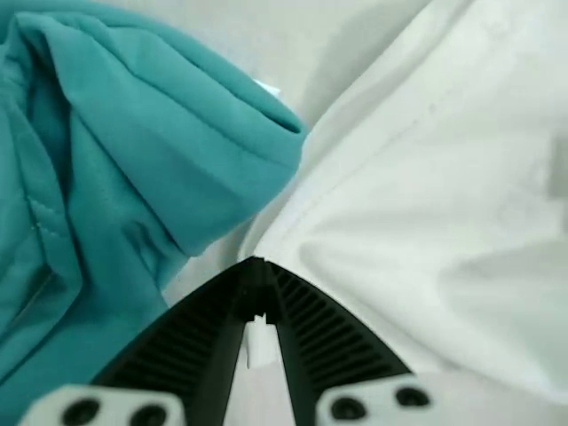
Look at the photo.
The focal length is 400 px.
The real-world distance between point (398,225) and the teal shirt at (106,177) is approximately 10.0 cm.
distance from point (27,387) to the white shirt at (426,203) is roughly 14.7 cm
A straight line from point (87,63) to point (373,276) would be 11.7 cm long.
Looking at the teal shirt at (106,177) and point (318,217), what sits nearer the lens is the teal shirt at (106,177).
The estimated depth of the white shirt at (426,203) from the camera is 14.6 cm.
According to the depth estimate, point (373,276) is 15.4 cm from the camera.
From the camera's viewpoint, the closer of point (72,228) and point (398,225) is point (72,228).
